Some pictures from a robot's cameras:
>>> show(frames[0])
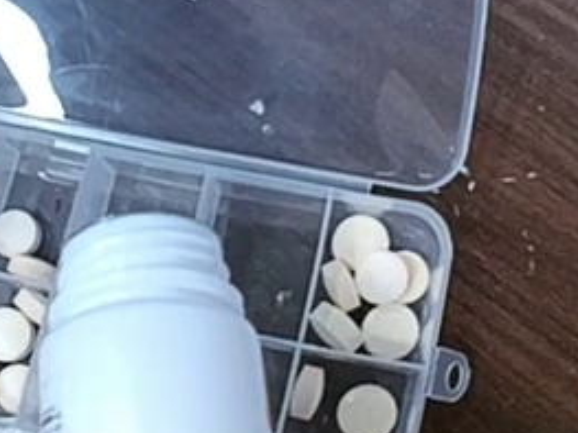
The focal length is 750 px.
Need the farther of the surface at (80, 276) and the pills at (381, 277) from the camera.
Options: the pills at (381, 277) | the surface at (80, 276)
the pills at (381, 277)
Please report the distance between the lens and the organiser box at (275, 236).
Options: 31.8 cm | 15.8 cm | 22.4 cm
15.8 cm
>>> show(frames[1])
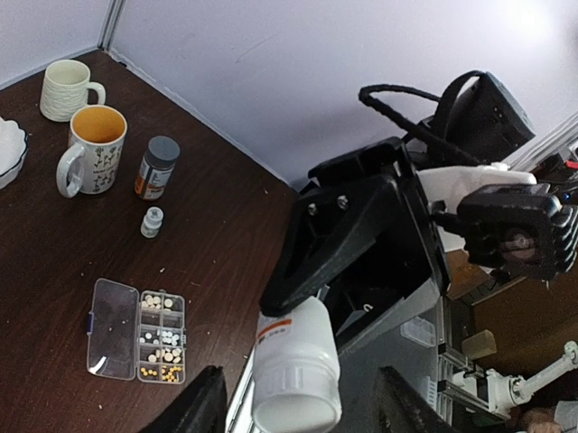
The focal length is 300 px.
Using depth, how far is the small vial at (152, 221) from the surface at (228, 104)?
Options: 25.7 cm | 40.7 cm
40.7 cm
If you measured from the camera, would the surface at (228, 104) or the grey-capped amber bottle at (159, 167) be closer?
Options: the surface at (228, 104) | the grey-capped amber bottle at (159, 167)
the grey-capped amber bottle at (159, 167)
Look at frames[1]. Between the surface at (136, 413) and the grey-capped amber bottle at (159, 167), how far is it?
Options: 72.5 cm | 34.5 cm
34.5 cm
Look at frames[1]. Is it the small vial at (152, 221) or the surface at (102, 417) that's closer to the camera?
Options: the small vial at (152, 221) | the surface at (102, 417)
the surface at (102, 417)
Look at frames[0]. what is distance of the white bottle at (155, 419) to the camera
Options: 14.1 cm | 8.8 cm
8.8 cm
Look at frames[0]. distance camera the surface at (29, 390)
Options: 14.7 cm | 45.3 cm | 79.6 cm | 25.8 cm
14.7 cm
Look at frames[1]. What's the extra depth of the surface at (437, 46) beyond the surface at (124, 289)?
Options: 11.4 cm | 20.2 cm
11.4 cm
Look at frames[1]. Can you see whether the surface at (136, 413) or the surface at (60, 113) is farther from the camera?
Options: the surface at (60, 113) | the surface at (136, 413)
the surface at (60, 113)
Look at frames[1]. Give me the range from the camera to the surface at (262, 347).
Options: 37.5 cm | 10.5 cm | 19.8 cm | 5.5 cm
10.5 cm
